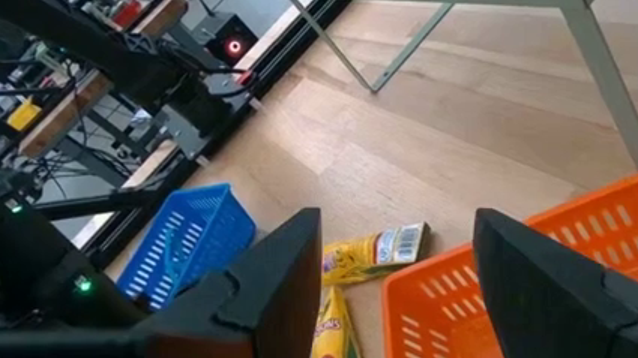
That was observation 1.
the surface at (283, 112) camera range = 63.5 centimetres
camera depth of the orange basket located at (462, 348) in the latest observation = 28.8 centimetres
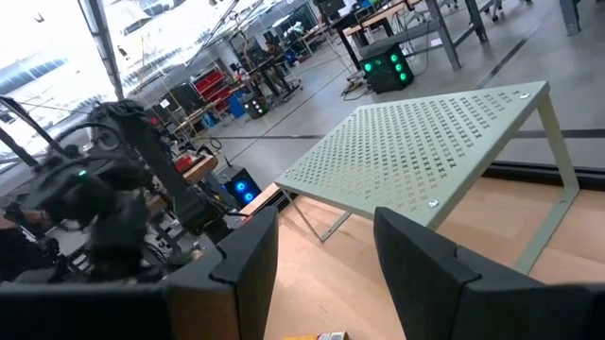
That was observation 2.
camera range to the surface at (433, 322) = 7.0 centimetres
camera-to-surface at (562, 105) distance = 183.3 centimetres
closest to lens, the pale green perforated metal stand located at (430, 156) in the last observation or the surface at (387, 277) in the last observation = the surface at (387, 277) in the last observation
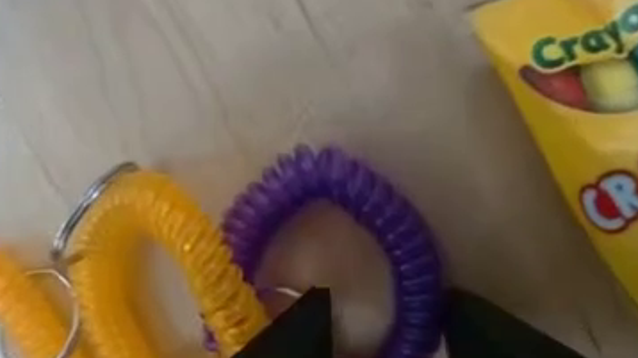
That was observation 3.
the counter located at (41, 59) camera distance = 12.1 centimetres
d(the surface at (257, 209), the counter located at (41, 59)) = 5.5 centimetres
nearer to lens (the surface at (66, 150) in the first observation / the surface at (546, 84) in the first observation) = the surface at (546, 84) in the first observation
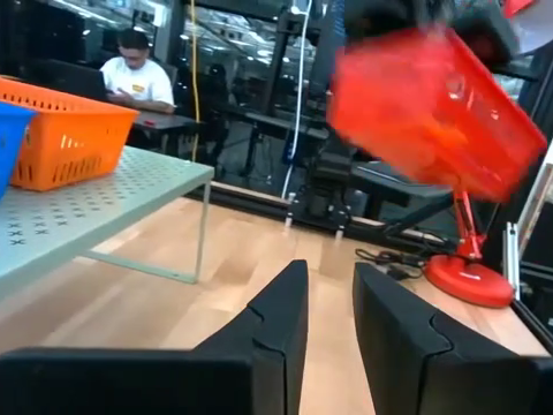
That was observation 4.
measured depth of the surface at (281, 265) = 62.6 centimetres
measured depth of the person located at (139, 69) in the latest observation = 263.2 centimetres
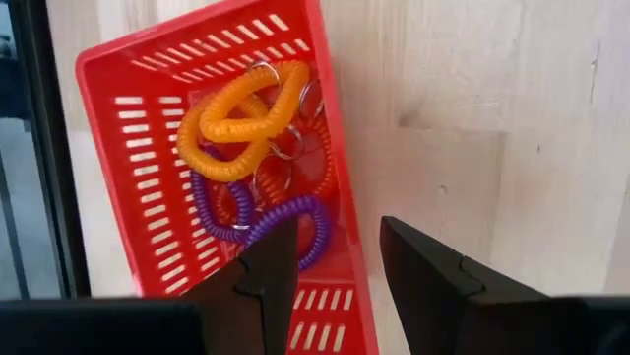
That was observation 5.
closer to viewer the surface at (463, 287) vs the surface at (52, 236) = the surface at (463, 287)
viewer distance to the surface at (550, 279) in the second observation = 31.1 centimetres
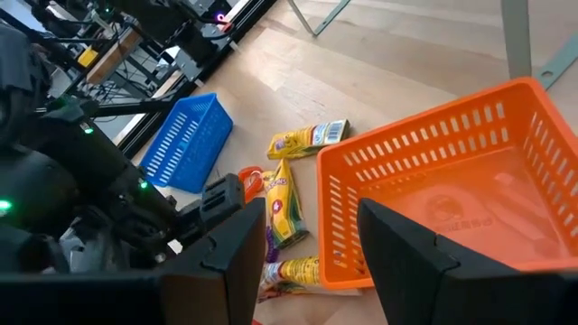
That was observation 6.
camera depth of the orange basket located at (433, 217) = 22.3 centimetres
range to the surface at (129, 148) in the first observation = 315.5 centimetres
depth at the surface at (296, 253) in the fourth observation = 69.8 centimetres
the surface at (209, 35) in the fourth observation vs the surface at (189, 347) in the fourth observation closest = the surface at (189, 347) in the fourth observation
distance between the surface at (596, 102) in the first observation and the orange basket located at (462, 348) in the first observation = 19.3 centimetres
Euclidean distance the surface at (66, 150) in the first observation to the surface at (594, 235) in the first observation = 185.9 centimetres
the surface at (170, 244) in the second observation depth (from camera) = 299.5 centimetres
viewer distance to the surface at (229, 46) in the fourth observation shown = 301.9 centimetres
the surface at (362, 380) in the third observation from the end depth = 38.0 centimetres
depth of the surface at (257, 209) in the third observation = 11.0 centimetres
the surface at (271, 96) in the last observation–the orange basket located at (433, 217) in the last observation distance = 29.6 centimetres
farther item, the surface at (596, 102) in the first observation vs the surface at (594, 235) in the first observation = the surface at (596, 102) in the first observation
